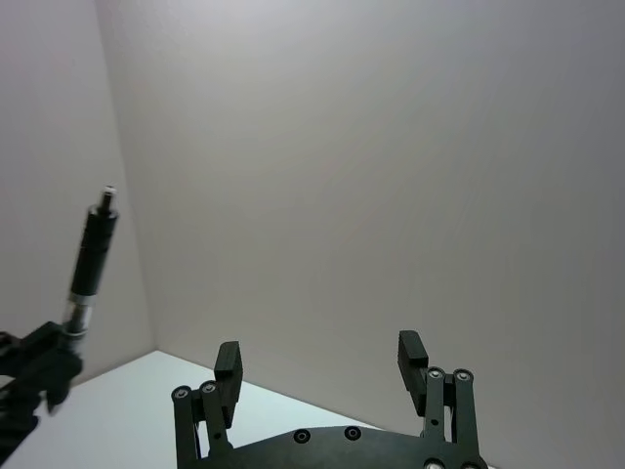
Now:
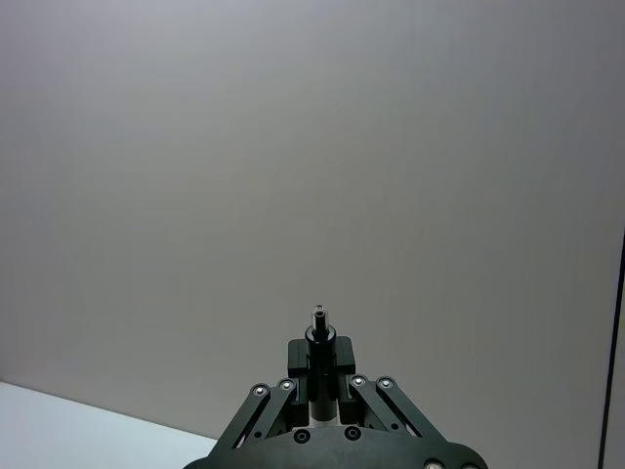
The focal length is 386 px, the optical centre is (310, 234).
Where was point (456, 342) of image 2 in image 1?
[529, 321]
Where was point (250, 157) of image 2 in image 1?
[328, 159]
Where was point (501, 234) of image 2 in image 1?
[567, 212]
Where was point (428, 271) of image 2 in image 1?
[494, 251]
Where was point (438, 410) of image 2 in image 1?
[516, 390]
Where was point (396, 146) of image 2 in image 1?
[455, 135]
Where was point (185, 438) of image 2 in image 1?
[288, 403]
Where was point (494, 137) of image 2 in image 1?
[551, 116]
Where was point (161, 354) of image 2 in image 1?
[267, 331]
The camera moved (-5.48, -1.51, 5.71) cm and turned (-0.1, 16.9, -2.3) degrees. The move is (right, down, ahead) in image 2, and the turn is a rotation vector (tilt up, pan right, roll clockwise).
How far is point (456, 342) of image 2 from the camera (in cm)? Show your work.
Match in image 1: (529, 321)
Lens distortion: small
With the camera's turn undone = (529, 321) rotated by (0.1, -16.9, 2.3) degrees = (394, 317)
Disparity in x = 394 - 456 = -62 px
Pixels from centre = 394 - 310 = 84 px
Depth = (focal length * move right - pixels from centre * move ahead) / disparity = (386 * (-5.48) - 84 * 5.71) / (-62) = (-2115.28 - 479.64) / (-62) = -2594.92 / (-62) = 41.9 cm
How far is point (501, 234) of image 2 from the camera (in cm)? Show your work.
Match in image 1: (567, 212)
Lens distortion: small
With the camera's turn undone = (567, 212) rotated by (0.1, -16.9, 2.3) degrees = (427, 221)
Disparity in x = 427 - 501 = -74 px
Pixels from centre = 427 - 310 = 117 px
Depth = (focal length * move right - pixels from centre * move ahead) / disparity = (386 * (-5.48) - 117 * 5.71) / (-74) = (-2115.28 - 668.07) / (-74) = -2783.35 / (-74) = 37.6 cm
